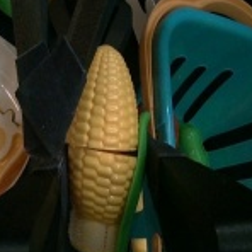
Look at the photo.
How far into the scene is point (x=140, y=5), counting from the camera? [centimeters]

Approx. 28.1 cm

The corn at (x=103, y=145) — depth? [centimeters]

Approx. 11.0 cm

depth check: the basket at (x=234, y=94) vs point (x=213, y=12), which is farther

The basket at (x=234, y=94)

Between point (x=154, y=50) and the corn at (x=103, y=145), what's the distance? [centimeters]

Approx. 10.7 cm

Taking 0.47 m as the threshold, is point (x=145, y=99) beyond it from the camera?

No

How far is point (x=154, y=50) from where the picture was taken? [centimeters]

Approx. 20.1 cm

